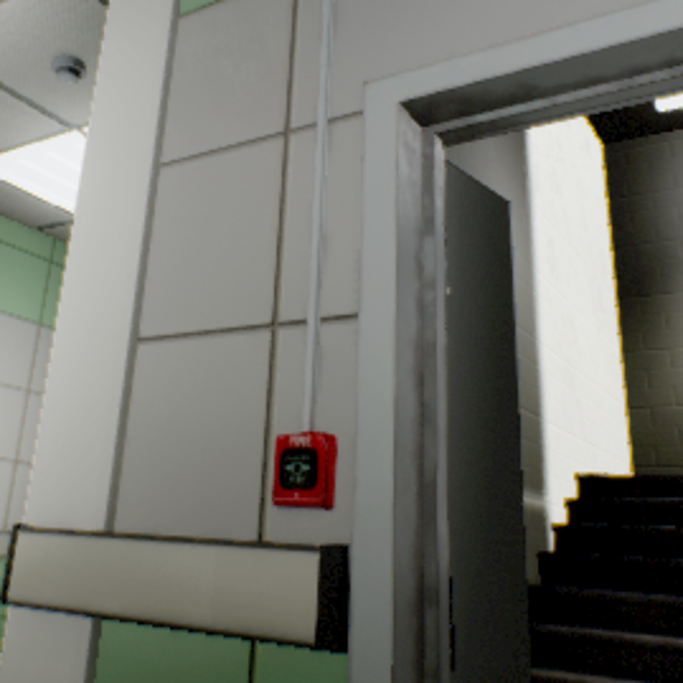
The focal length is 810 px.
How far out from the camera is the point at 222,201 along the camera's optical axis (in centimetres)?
204

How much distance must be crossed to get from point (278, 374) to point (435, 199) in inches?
21.2

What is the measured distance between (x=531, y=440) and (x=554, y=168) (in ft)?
7.89

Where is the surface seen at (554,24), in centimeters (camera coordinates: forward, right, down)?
(168, 45, -68)

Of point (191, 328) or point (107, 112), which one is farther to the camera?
point (107, 112)

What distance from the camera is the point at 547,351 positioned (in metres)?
5.62

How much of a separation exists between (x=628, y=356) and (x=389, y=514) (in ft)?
21.4

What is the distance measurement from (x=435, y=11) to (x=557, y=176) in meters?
4.87

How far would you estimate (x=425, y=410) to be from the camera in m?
1.76

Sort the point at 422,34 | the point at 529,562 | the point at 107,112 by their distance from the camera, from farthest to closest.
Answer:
the point at 529,562, the point at 107,112, the point at 422,34

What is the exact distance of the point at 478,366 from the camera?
204 cm

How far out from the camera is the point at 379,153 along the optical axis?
180 centimetres

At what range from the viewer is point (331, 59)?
1962 mm

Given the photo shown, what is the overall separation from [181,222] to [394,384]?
0.79 metres

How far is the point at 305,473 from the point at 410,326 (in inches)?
14.7

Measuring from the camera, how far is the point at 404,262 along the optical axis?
1.75m

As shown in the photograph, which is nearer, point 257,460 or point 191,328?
point 257,460

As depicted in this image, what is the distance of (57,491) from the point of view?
2.05 m

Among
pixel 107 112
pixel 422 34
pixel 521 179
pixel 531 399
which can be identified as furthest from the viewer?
pixel 521 179

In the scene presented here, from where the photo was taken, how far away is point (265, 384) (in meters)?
1.84

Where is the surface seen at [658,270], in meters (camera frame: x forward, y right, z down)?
(7.65, 2.86, -0.70)

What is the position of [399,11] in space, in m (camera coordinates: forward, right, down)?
(1.90, 0.14, -0.80)

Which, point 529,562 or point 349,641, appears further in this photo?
point 529,562
